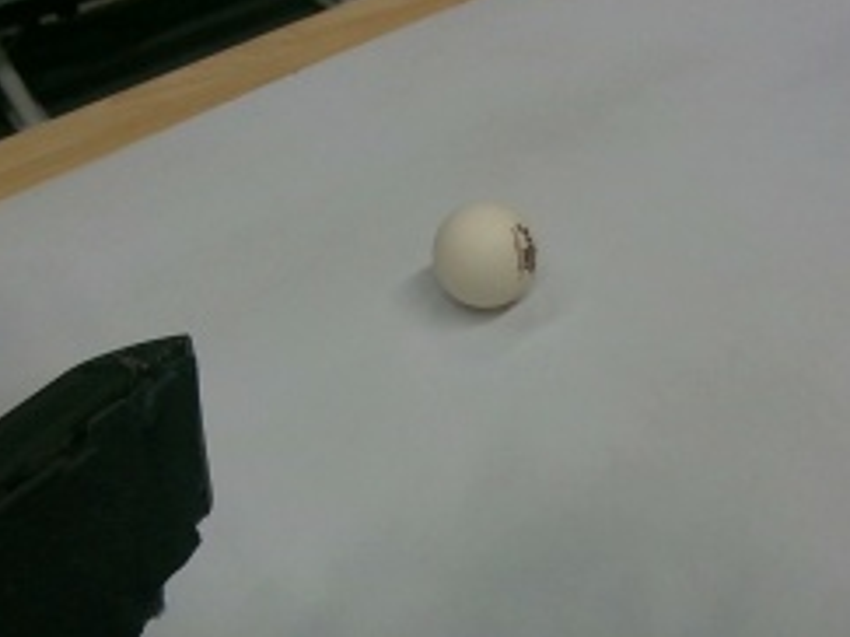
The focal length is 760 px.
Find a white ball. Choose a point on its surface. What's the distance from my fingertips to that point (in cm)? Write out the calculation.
Where the fingertips would meet: pixel (572, 390), depth ~ 11.4 cm
White ball: pixel (484, 239), depth ~ 27.3 cm
Ahead = object depth - fingertip depth = 27.3 - 11.4 = 15.9 cm
Right of the fingertips ~ -1.8 cm
Down from the fingertips ~ -4.3 cm
Straight-line distance = sqrt(ahead**2 + right**2 + down**2) = sqrt(15.9**2 + (-1.8)**2 + (-4.3)**2) = 16.6 cm
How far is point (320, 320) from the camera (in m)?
0.300
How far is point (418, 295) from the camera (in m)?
0.306
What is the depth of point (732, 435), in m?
0.255
